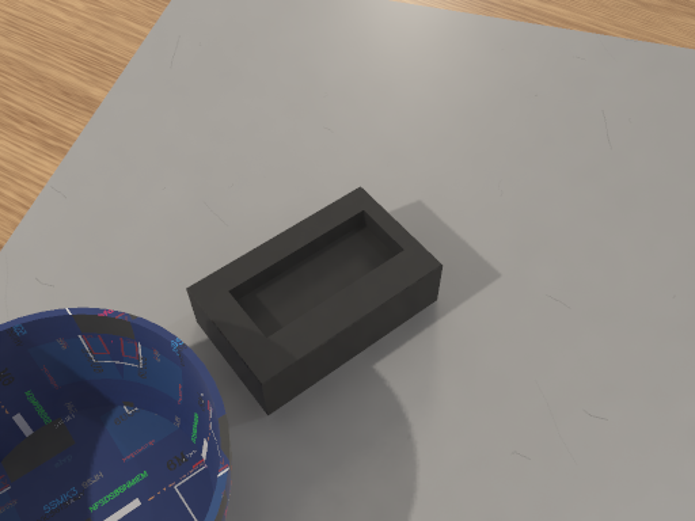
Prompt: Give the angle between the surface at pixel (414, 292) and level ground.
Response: 89°.

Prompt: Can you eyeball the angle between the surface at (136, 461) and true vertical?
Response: 90°.

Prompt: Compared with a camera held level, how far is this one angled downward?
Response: 54°.

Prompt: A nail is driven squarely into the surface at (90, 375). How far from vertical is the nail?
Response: 77°.

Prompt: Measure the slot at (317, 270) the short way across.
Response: 2.8 centimeters.

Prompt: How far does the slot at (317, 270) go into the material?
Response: 1.0 centimeters.

